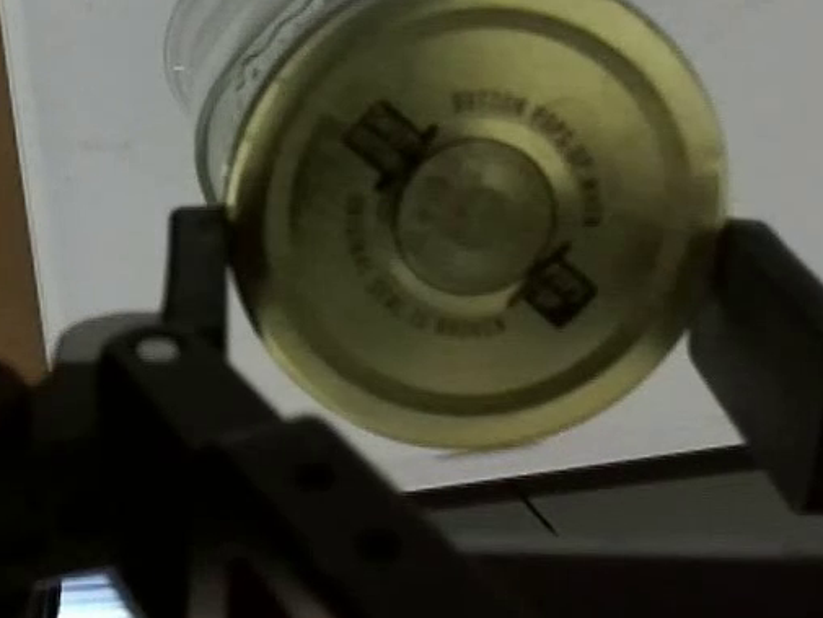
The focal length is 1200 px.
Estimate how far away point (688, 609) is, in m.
0.089
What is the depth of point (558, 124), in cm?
15.5
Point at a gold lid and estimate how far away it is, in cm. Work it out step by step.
Position in the image: (473, 191)
Edges: (239, 134), (704, 273)
Size in the image = √((704 - 239)² + (273 - 134)²) = 485 px
True size ≈ 6.4 cm
Depth = focal length · true size / size in the image = 1200 · 6.4 / 485 = 15.8 cm
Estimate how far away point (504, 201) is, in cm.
15.6
